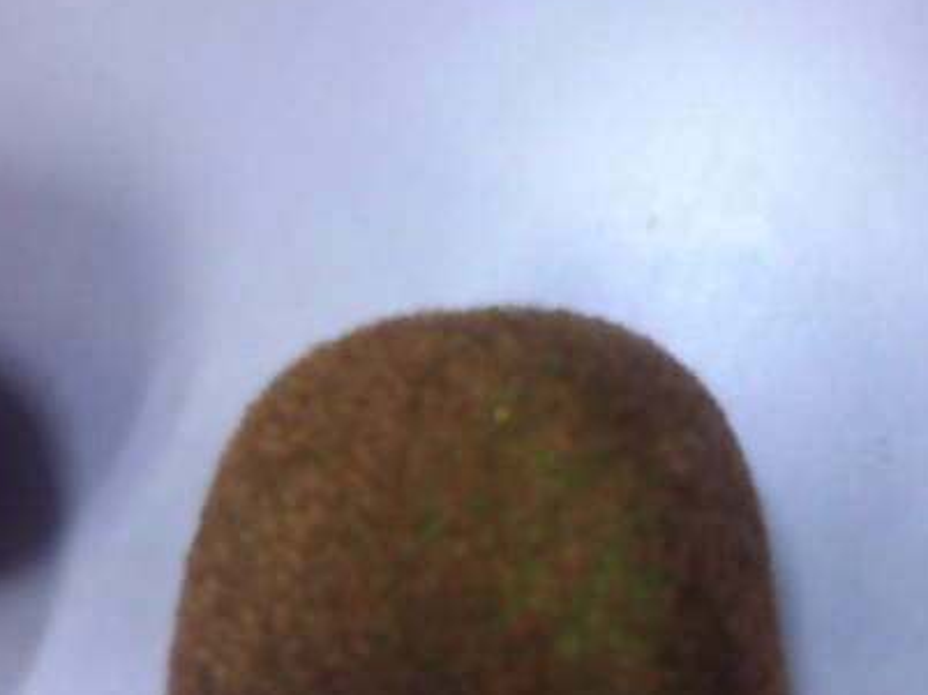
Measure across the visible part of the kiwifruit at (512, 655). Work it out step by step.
Physical size ≈ 5.4 cm
Edge pixels: (171, 655), (781, 655)
Size in the image = 781 - 171 = 610 px
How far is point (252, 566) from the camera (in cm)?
8.9
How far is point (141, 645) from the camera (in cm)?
14.7
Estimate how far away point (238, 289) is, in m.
0.15
